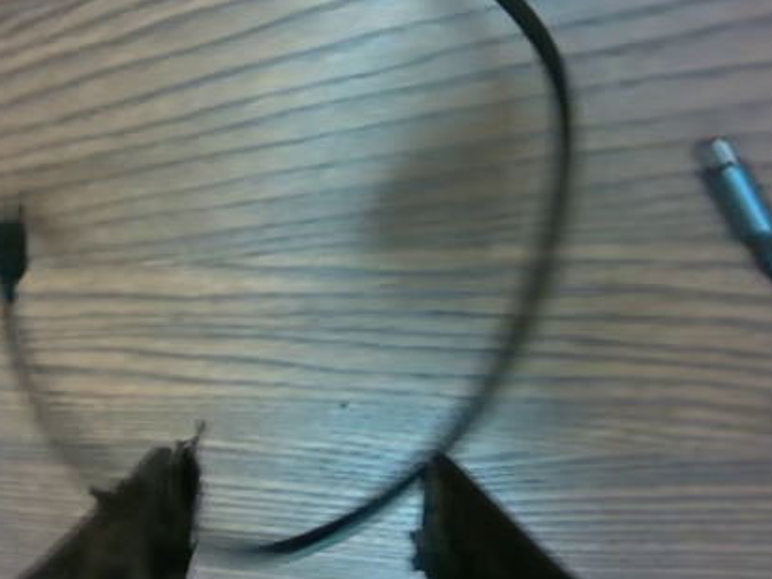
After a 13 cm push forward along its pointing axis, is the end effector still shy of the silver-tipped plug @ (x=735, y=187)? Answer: no
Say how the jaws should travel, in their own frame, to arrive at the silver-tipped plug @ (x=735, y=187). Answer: right by 112 mm, then up by 21 mm, then forward by 84 mm
